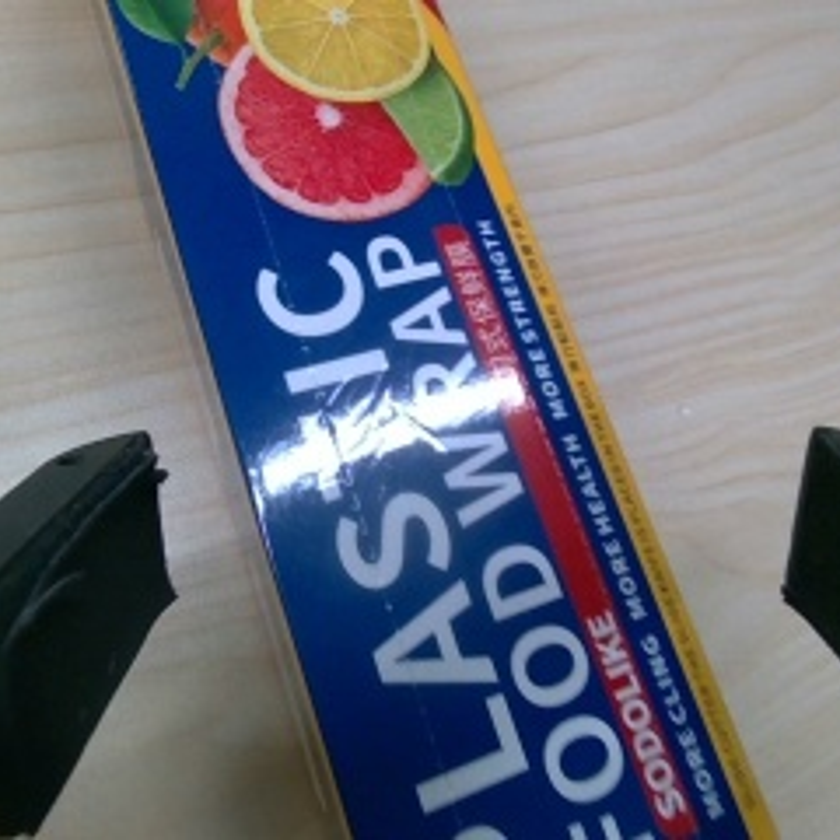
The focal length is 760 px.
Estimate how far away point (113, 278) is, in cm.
15.0
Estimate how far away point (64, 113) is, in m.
0.157
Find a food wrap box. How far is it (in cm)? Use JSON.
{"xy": [523, 722], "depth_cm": 9.0}
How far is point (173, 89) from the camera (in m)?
0.106
